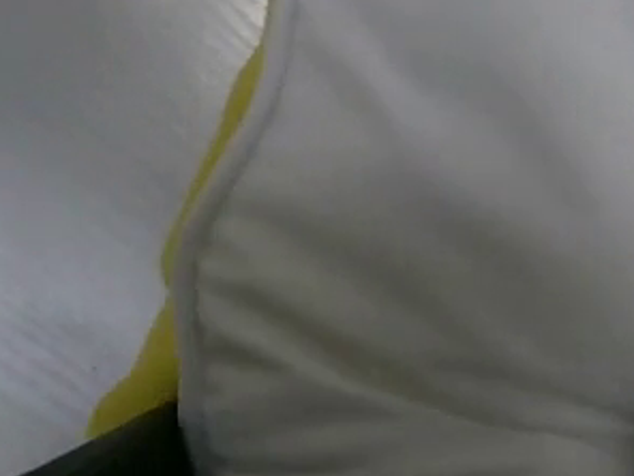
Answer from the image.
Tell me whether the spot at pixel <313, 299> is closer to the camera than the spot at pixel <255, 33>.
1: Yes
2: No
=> 1
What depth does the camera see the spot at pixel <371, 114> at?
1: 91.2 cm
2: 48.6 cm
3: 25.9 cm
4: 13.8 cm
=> 4
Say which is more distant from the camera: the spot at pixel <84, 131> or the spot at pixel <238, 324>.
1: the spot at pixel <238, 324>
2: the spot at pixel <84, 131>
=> 2
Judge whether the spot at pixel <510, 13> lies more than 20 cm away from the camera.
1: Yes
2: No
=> 2
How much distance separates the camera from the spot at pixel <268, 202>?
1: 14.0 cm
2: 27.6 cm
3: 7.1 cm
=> 1
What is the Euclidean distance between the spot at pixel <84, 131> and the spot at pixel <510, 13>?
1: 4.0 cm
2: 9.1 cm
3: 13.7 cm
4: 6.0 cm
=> 2
